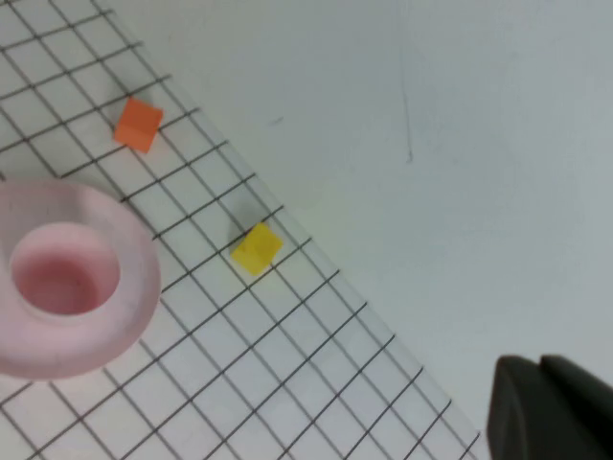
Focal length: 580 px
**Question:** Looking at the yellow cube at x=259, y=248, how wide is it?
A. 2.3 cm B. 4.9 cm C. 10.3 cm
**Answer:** B

